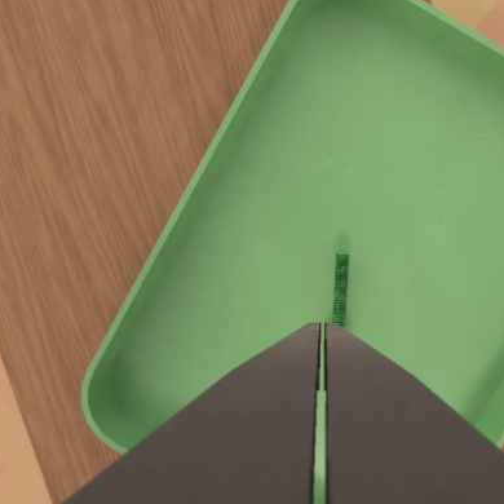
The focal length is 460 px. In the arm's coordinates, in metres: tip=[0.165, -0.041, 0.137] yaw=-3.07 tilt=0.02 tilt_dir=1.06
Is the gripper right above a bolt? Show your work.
Bolt: at (340, 287)
Going straight down, the gripper lands at: (325, 270)
Error right in the image ≈ 0.007 m
Error up in the image ≈ -0.009 m
Image right, in the arm's axes = (cos(yaw), sin(yaw)) = (cos(-3.07), sin(-3.07)) = (-0.997, -0.072)
Image up, in the arm's axes = (-sin(yaw), cos(yaw)) = (0.072, -0.997)
Move = error right * image right + error up * image up = 0.007 * (-0.997, -0.072) + (-0.009) * (0.072, -0.997) = (-0.008, 0.008) m
Target = tip + move = (0.165, -0.041) + (-0.008, 0.008) = (0.157, -0.033) m
Length of the move = sqrt((-0.008)^2 + 0.008^2) = 0.011 m
Lined up (within 0.02 m)? 0.011 < 0.02, so yes
